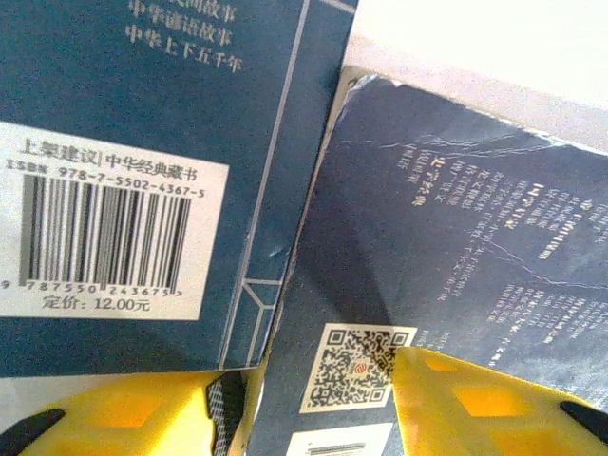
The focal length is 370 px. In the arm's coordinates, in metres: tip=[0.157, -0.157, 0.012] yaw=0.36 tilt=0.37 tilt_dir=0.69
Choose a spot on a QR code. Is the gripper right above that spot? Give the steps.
QR code: at (359, 368)
Going straight down, the gripper lands at: (311, 364)
Offset right in the picture ≈ 0.010 m
Offset up in the picture ≈ 0.003 m
Picture right, in the arm's axes = (cos(yaw), sin(yaw)) = (cos(0.36), sin(0.36)) = (0.936, 0.352)
Picture up, in the arm's axes = (-sin(yaw), cos(yaw)) = (-0.352, 0.936)
Move = offset right * picture right + offset up * picture up = 0.010 * (0.936, 0.352) + 0.003 * (-0.352, 0.936) = (0.008, 0.006) m
Target = tip + move = (0.157, -0.157) + (0.008, 0.006) = (0.165, -0.151) m
Distance to move = sqrt(0.008^2 + 0.006^2) = 0.010 m
Lined up (within 0.02 m)? 0.010 < 0.02, so yes
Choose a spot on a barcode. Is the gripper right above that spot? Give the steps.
Barcode: at (106, 233)
Going straight down, the gripper lands at: (311, 364)
Offset right in the picture ≈ -0.038 m
Offset up in the picture ≈ 0.045 m
Picture right, in the arm's axes = (cos(yaw), sin(yaw)) = (cos(0.36), sin(0.36)) = (0.936, 0.352)
Picture up, in the arm's axes = (-sin(yaw), cos(yaw)) = (-0.352, 0.936)
Move = offset right * picture right + offset up * picture up = -0.038 * (0.936, 0.352) + 0.045 * (-0.352, 0.936) = (-0.051, 0.029) m
Target = tip + move = (0.157, -0.157) + (-0.051, 0.029) = (0.106, -0.128) m
Distance to move = sqrt((-0.051)^2 + 0.029^2) = 0.059 m
Lined up (within 0.02 m)? 0.059 >= 0.02, so no
